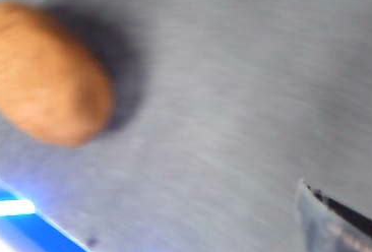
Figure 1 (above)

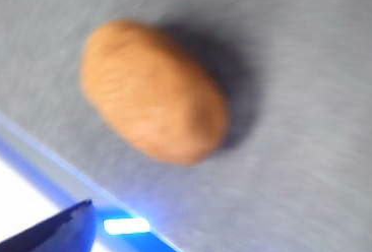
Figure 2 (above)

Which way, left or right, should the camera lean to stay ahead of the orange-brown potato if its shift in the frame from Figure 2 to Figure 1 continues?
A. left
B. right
A
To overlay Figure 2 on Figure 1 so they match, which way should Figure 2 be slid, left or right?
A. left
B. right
A
